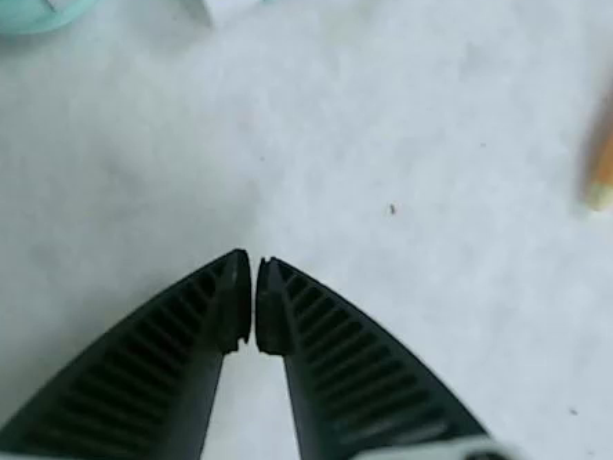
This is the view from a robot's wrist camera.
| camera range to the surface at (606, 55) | 19.0 cm |
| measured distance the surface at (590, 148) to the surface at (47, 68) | 15.7 cm |
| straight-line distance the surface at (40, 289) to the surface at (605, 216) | 16.2 cm |
